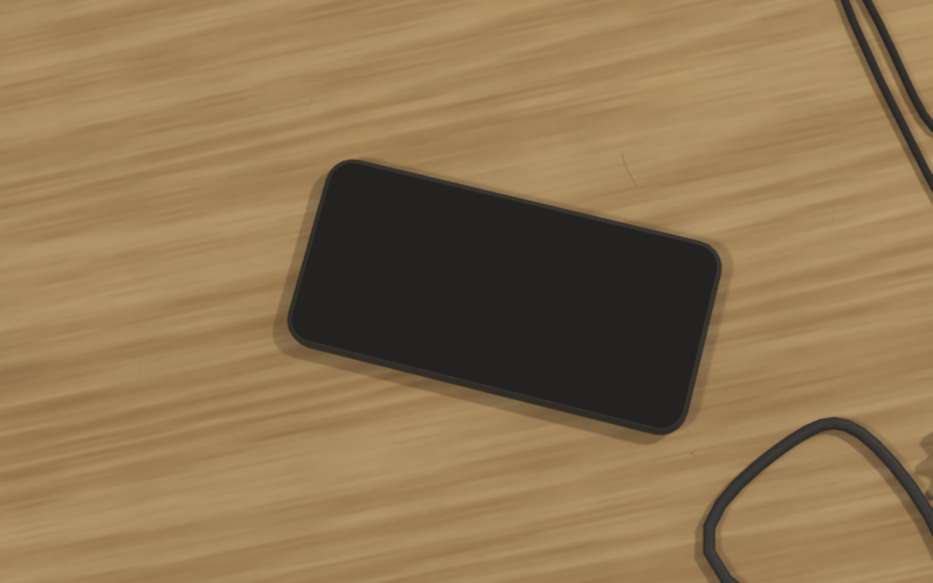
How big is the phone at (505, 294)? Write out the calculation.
Real size ≈ 15.6 cm
Edges: (307, 245), (704, 344)
Apparent size = √((704 − 307)² + (344 − 245)²) = 409 px
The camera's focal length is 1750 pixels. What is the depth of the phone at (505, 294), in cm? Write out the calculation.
Distance = focal length × real size ÷ apparent size = 1750 × 15.6 ÷ 409 = 66.7 cm
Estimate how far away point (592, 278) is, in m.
0.664
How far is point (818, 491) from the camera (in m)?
0.652
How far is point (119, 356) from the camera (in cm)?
67.9
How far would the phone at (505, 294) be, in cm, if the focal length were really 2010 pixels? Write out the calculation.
Distance = focal length × real size ÷ apparent size = 2010 × 15.6 ÷ 409 = 76.7 cm
